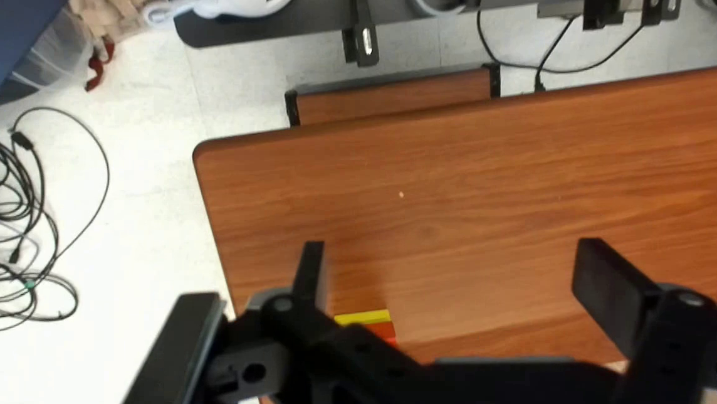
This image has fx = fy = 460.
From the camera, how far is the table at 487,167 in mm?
459

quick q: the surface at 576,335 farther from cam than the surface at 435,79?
No

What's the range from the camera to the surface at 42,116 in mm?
1131

